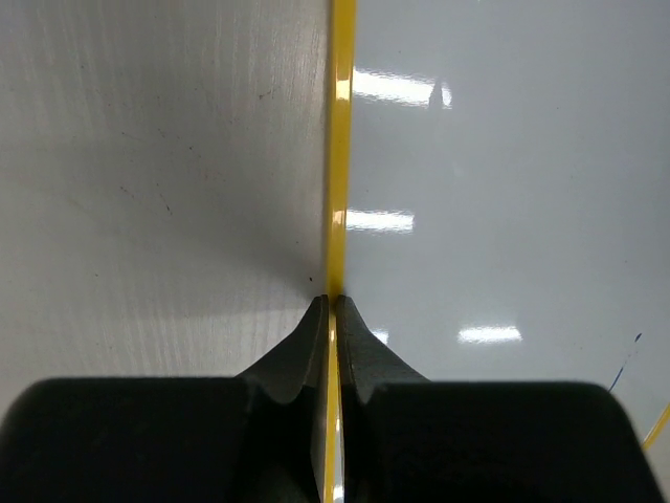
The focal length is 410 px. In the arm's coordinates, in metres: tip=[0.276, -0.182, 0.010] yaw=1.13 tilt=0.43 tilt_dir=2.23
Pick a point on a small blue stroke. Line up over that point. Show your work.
Small blue stroke: pixel (618, 377)
Going straight down, the gripper lands at: (330, 299)
Offset right in the image ≈ 0.151 m
Offset up in the image ≈ -0.069 m
Image right, in the arm's axes = (cos(yaw), sin(yaw)) = (cos(1.13), sin(1.13)) = (0.427, 0.904)
Image up, in the arm's axes = (-sin(yaw), cos(yaw)) = (-0.904, 0.427)
Move = offset right × image right + offset up × image up = 0.151 × (0.427, 0.904) + (-0.069) × (-0.904, 0.427) = (0.127, 0.107) m
Goal = tip + move = (0.276, -0.182) + (0.127, 0.107) = (0.403, -0.075) m
Length of the move = √(0.127² + 0.107²) = 0.166 m
Lined up before moving (within 0.02 m)? 0.166 ≥ 0.02, so no
